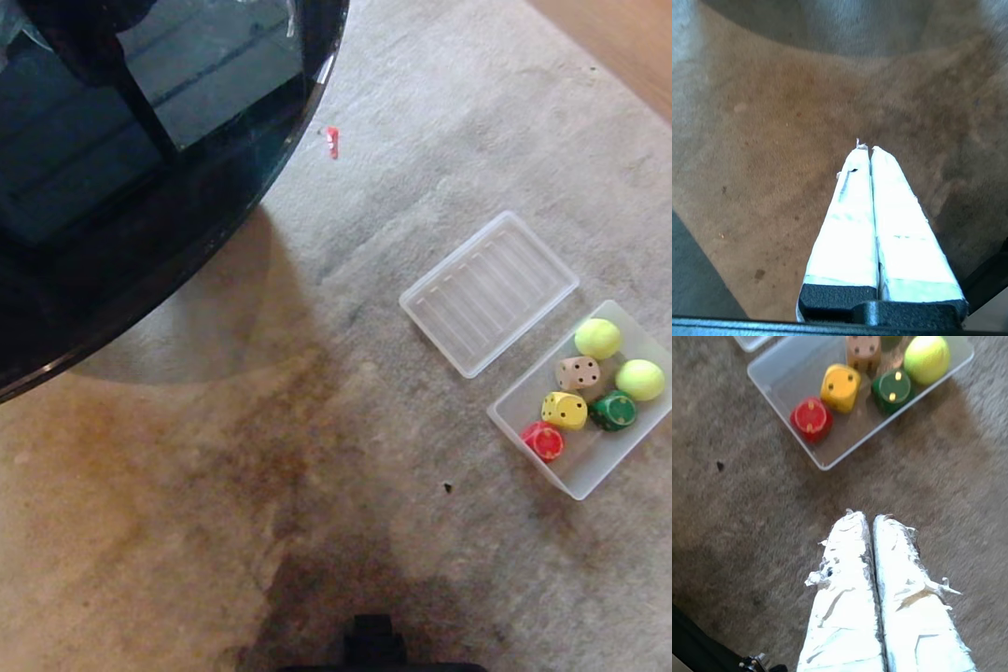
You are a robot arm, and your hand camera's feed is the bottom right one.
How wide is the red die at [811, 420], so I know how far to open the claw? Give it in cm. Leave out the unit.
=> 5.3
